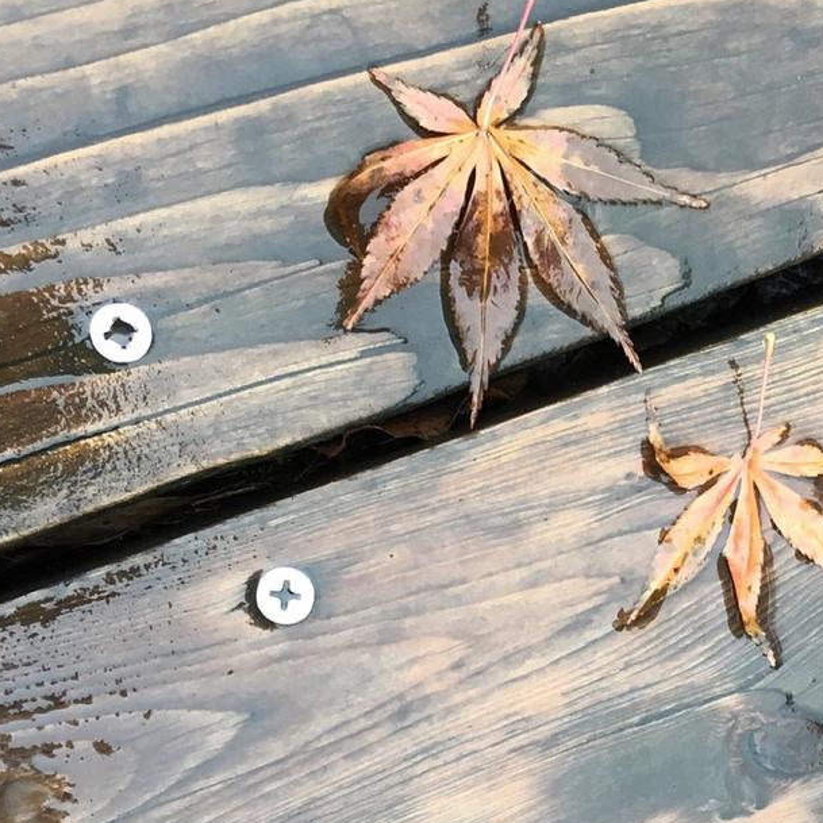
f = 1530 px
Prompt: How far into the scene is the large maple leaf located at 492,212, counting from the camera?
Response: around 22.6 centimeters

